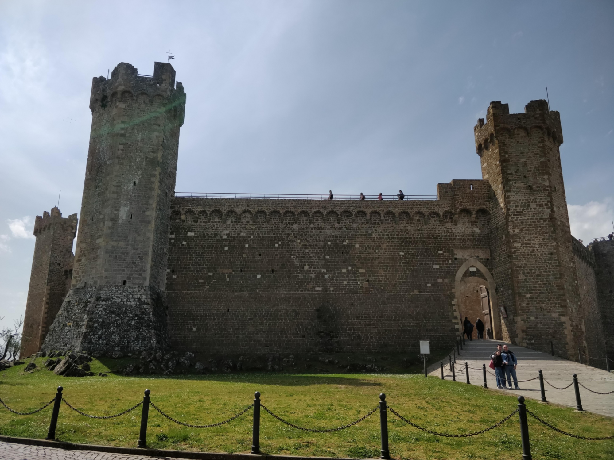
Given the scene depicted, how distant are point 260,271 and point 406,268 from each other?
7828mm

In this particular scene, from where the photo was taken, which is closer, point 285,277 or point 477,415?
point 477,415

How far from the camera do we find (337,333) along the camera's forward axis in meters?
22.1

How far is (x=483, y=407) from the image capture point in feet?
32.8

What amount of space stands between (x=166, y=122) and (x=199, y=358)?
12.5 meters

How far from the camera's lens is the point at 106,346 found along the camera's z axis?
18.6 m

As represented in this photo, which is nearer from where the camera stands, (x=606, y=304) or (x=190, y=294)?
(x=190, y=294)

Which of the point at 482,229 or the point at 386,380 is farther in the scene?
the point at 482,229

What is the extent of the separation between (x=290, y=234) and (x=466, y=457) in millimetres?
17646

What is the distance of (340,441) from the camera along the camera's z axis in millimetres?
7590

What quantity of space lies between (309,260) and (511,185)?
11.2 meters

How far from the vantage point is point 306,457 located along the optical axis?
267 inches

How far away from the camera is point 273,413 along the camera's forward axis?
9.33m

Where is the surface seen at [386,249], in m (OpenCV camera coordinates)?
(4.31, 1.08, 23.77)

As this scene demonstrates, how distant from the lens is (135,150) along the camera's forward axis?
2242 cm

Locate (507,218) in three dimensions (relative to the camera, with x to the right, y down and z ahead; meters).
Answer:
(10.26, -0.60, 22.31)

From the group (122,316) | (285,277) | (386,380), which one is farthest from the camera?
(285,277)

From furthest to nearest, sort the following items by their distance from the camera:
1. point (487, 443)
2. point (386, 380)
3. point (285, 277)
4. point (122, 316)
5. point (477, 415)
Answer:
point (285, 277) → point (122, 316) → point (386, 380) → point (477, 415) → point (487, 443)

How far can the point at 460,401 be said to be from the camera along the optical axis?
1070 cm

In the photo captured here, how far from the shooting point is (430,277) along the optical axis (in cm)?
2331

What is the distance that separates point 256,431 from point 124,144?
19.1 m

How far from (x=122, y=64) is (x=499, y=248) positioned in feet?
73.8

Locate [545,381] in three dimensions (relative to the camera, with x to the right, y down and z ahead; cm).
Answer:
(729, 463, 1331)
